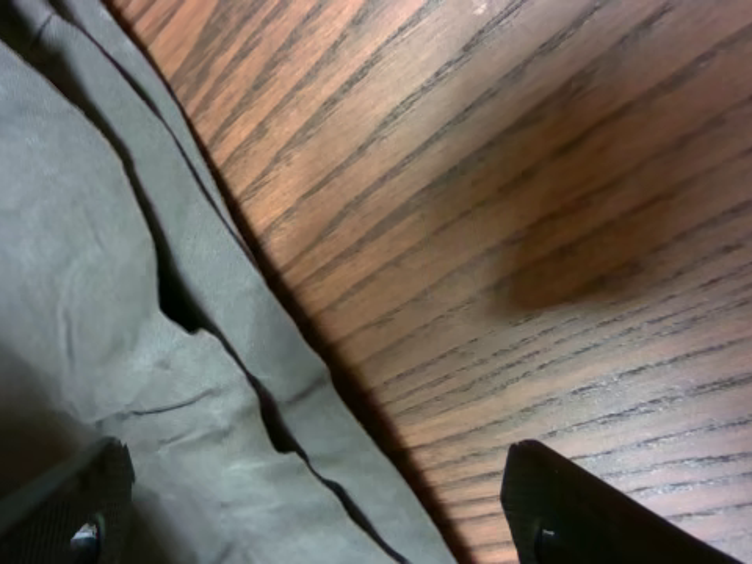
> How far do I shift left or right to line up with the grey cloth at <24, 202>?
left by 3.9 inches
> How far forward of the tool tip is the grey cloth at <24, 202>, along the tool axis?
3.6 inches
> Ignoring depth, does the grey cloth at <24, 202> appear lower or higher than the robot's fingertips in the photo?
higher
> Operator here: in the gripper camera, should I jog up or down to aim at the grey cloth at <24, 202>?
up
